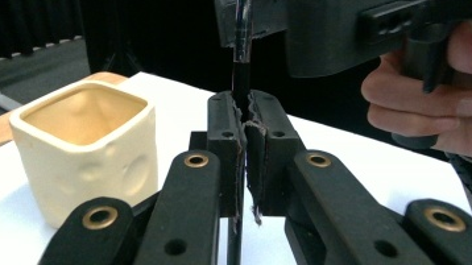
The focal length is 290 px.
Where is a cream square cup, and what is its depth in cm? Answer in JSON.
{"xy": [85, 129], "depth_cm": 26.9}
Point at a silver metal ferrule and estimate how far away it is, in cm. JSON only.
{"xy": [243, 16], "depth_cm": 9.8}
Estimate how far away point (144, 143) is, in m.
0.222
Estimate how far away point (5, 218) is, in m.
0.255
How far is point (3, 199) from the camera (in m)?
0.271
